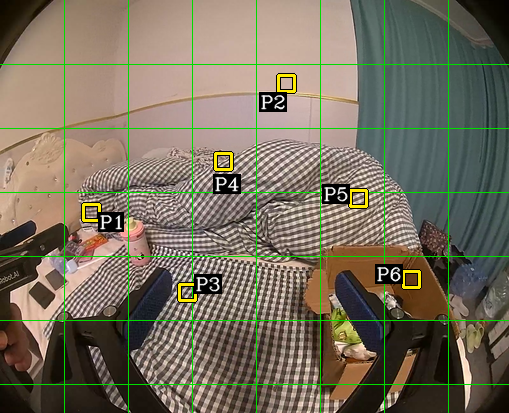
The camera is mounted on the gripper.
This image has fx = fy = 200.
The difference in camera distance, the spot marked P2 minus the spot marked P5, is 58.2 cm.
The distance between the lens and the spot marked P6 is 35.4 cm.
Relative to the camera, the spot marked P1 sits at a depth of 58.5 cm.
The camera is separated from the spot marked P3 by 47.9 cm.
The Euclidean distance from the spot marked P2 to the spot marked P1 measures 132.5 cm.
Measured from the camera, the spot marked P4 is 54.6 cm away.
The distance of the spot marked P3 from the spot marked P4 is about 38.1 cm.
